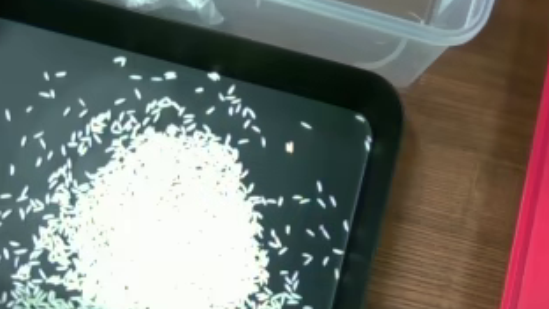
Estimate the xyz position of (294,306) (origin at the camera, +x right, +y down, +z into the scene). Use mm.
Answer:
(12, 87, 320)

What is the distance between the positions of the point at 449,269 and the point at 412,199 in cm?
4.7

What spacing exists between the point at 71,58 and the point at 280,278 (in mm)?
181

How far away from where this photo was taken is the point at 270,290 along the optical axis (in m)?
0.322

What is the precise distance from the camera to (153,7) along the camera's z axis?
34.0 centimetres

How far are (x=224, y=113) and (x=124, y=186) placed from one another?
0.238 feet

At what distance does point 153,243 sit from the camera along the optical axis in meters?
0.328

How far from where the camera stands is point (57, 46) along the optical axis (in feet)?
1.166

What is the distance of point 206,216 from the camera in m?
0.331

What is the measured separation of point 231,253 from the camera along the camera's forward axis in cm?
32.7

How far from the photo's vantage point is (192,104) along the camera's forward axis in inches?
13.69

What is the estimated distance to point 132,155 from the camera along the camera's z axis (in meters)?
0.340

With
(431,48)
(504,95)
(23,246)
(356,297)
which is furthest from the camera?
(504,95)

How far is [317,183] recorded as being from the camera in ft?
1.106

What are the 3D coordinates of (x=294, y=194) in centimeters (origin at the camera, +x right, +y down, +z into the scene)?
(1.2, 2.4, 33.5)

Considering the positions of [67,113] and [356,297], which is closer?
[356,297]

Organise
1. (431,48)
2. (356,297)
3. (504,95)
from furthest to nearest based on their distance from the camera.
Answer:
(504,95)
(356,297)
(431,48)

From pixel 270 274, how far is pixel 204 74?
12.6 centimetres

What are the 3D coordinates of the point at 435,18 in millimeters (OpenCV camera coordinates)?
(96, -81, 339)

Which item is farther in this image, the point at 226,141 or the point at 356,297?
the point at 226,141

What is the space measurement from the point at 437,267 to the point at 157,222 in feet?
0.542

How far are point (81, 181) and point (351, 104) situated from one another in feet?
0.536

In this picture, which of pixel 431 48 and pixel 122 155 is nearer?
pixel 431 48
